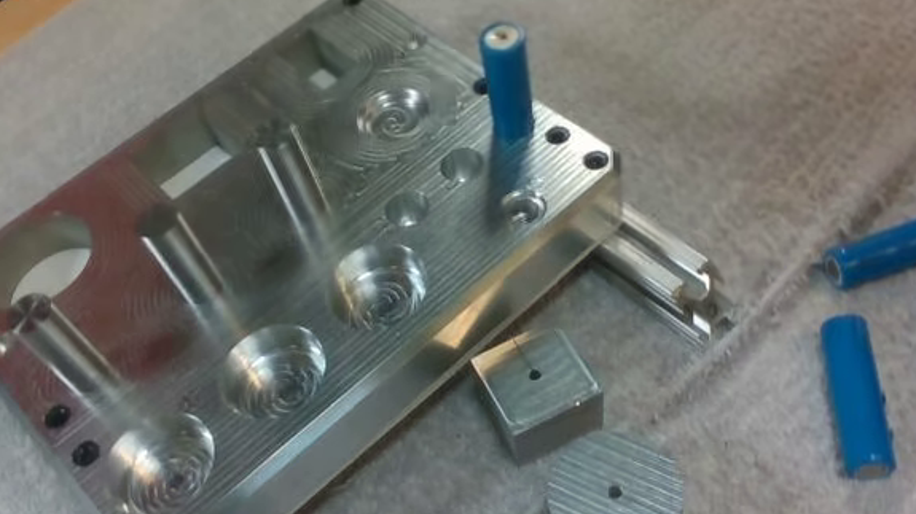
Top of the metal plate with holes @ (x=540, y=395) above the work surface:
29 millimeters.
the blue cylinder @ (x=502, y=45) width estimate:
17 millimeters.
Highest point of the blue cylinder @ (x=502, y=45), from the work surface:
104 millimeters.
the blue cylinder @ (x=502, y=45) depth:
373 millimeters.
